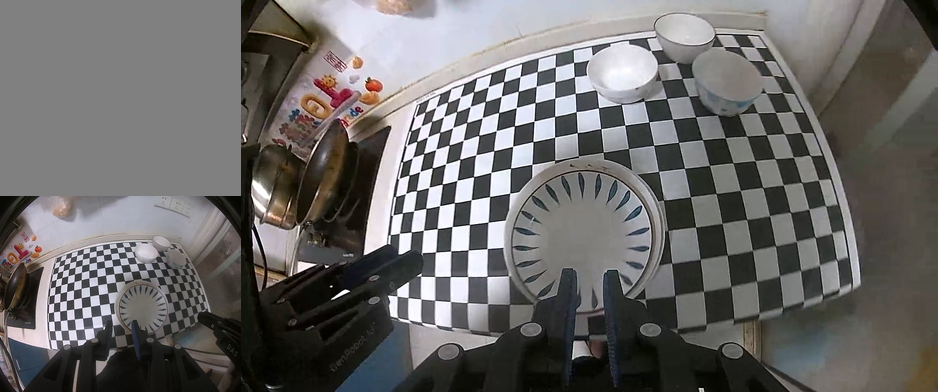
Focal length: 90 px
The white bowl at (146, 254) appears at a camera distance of 41.7 centimetres.
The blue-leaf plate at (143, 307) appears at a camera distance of 33.7 centimetres.
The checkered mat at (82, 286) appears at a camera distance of 38.8 centimetres.
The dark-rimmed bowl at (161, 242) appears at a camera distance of 45.7 centimetres.
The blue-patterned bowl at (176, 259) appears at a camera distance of 38.1 centimetres.
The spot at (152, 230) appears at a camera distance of 44.1 centimetres.
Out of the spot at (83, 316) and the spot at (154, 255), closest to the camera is the spot at (83, 316).
